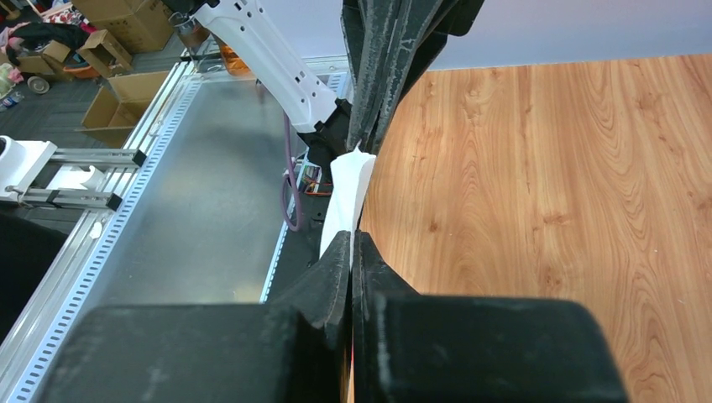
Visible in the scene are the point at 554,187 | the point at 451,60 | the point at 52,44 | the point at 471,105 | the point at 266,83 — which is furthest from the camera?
the point at 52,44

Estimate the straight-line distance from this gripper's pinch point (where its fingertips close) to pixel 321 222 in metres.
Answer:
0.442

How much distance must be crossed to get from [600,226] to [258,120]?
639 millimetres

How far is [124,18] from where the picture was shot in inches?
99.45

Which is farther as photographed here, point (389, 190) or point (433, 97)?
point (433, 97)

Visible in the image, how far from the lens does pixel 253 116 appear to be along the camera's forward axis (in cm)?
77.5

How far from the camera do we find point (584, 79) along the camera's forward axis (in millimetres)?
619

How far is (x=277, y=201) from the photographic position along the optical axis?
0.638m

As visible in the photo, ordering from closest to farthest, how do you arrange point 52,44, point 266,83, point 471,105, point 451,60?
point 266,83
point 471,105
point 451,60
point 52,44

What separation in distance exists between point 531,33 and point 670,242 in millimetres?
420

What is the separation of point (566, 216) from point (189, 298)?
0.587 meters

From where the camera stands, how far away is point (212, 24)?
0.406m

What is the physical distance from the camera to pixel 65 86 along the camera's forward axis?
2784 mm

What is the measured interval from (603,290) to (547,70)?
40.6 centimetres

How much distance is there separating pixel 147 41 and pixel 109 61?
31.6 centimetres

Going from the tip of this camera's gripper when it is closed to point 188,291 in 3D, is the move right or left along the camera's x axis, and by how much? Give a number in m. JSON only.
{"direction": "left", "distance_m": 0.262}

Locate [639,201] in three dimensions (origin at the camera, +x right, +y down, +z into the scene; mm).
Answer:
(396, 3, 492)

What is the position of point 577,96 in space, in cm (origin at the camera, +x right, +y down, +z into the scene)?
(38.1, -17.5, 60.5)

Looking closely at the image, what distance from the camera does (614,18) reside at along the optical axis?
612 mm

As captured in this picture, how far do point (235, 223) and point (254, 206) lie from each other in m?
0.045

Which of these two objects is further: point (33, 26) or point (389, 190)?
point (33, 26)

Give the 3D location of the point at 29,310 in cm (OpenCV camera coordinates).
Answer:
(-58.1, 20.0, 64.3)

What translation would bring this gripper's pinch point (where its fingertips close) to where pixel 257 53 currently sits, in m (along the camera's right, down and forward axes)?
(-0.108, -0.193, 0.281)

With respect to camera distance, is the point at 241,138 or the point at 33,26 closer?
the point at 241,138

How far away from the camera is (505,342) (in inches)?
1.25

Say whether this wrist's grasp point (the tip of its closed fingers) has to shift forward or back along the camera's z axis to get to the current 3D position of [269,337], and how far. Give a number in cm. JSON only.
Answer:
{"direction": "back", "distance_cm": 11.7}

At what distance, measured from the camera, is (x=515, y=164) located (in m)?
0.568
